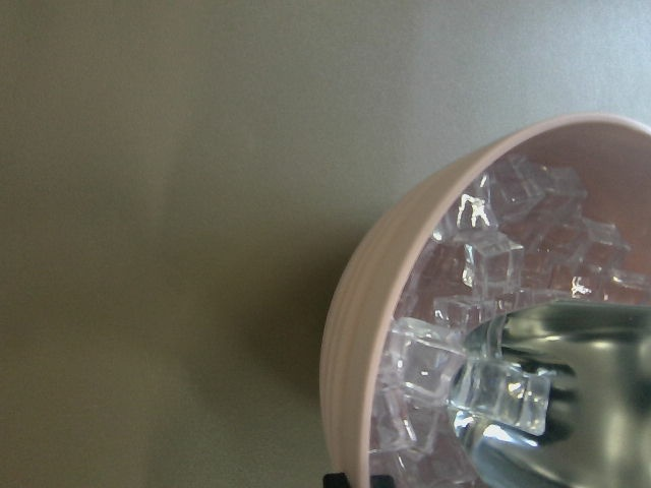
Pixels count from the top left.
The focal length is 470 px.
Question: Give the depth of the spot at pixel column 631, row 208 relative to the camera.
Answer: 19.3 centimeters

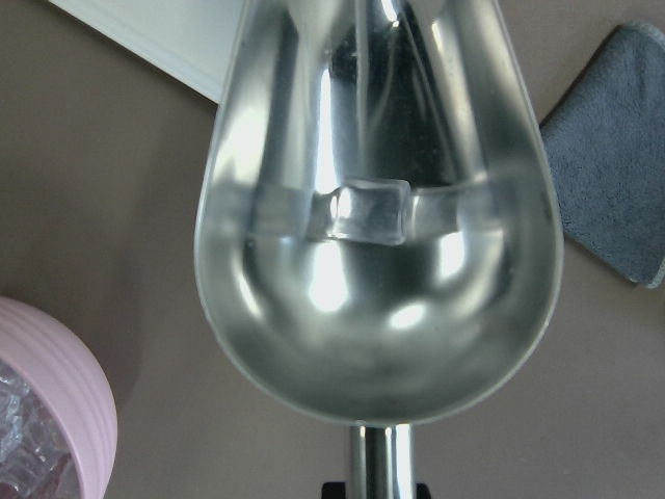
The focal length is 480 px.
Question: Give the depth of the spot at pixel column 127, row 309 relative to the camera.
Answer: 34.7 centimeters

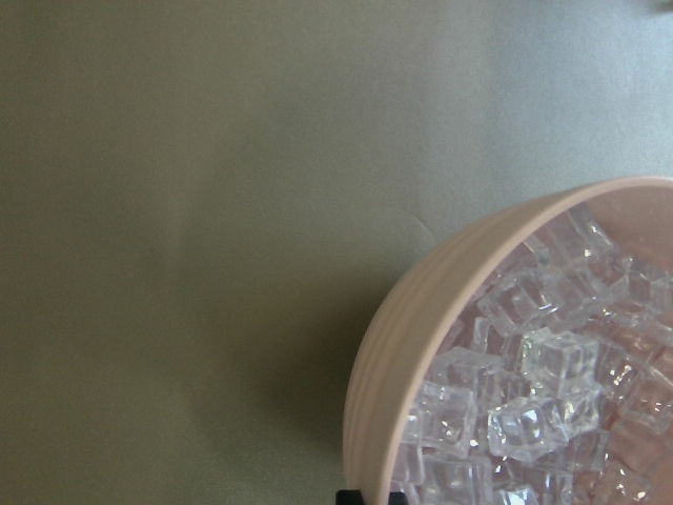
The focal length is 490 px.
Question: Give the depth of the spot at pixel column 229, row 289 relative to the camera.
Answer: 20.7 centimeters

